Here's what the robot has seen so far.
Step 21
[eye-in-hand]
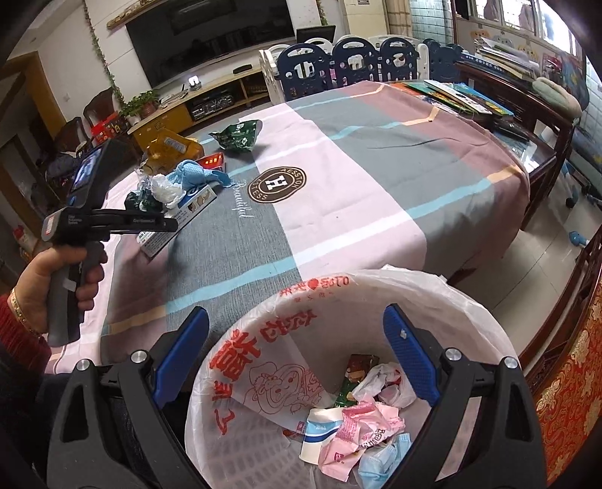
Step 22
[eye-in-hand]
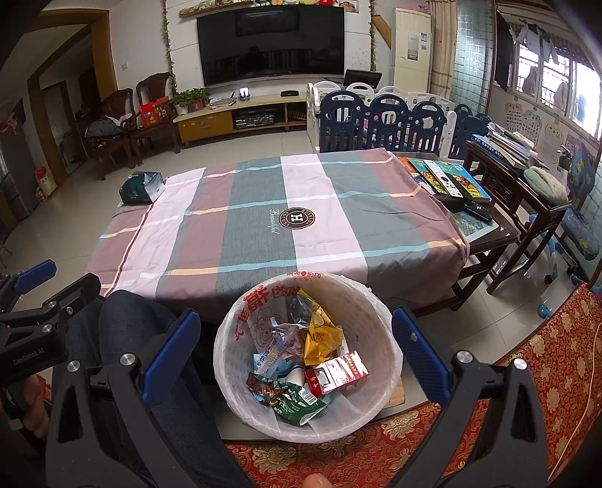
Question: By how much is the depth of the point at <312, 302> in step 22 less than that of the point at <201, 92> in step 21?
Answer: 1.348 m

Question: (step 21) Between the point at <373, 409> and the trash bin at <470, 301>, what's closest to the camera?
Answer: the trash bin at <470, 301>

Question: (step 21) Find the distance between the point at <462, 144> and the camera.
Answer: 0.286 m

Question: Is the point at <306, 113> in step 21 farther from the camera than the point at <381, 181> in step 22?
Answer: no

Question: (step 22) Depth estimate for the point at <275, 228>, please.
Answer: 0.513 m

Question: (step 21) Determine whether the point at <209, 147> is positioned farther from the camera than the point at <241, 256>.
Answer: yes

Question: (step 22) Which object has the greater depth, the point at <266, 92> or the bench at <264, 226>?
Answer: the point at <266, 92>

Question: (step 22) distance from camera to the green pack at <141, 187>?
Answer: 0.597 m

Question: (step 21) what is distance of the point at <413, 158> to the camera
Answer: 0.289 m

